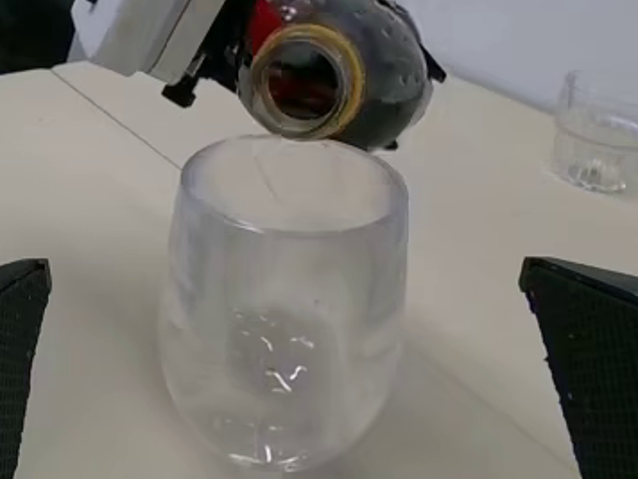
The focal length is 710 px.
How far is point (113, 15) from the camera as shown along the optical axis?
194 millimetres

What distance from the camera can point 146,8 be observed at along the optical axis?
19.6cm

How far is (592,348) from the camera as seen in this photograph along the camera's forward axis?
93mm

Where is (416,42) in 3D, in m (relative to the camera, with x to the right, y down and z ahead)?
(0.030, -0.063, 0.227)

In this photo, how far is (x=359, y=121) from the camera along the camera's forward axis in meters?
0.214

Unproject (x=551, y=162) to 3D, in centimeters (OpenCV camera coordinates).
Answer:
(20.6, -7.1, 66.7)

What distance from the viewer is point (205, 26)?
212mm

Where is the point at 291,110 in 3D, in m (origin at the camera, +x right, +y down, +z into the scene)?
(-0.009, -0.039, 0.213)

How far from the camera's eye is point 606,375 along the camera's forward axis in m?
0.090

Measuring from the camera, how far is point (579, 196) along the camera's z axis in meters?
0.626

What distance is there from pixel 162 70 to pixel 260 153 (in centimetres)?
4.1

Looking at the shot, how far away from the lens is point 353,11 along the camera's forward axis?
21.1 cm

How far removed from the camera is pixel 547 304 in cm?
10.4
